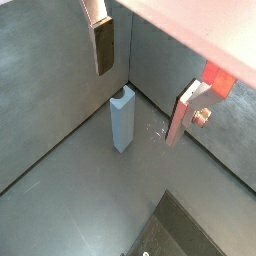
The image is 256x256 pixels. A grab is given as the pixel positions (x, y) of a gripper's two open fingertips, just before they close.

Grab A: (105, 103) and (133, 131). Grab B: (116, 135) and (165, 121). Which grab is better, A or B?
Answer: A

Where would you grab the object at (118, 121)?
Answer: [[99, 122], [146, 107]]

